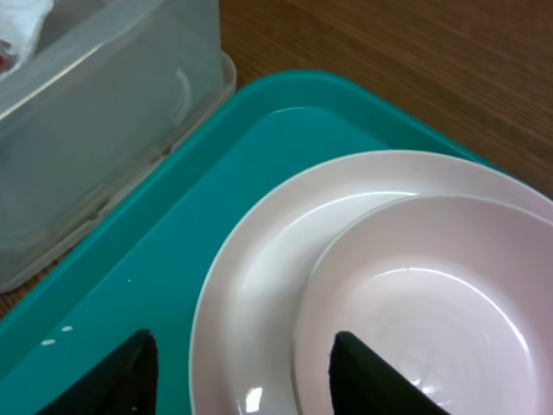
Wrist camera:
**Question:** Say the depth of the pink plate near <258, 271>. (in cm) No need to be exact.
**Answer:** 19 cm.

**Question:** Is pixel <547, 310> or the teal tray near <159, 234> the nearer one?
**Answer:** Pixel <547, 310>.

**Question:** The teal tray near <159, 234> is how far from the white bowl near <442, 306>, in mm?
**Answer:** 140 mm.

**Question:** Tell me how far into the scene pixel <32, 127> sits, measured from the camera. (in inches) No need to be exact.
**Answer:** 5 in.

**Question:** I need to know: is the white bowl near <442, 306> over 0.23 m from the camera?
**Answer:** No.

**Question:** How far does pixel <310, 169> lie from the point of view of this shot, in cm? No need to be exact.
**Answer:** 19 cm.

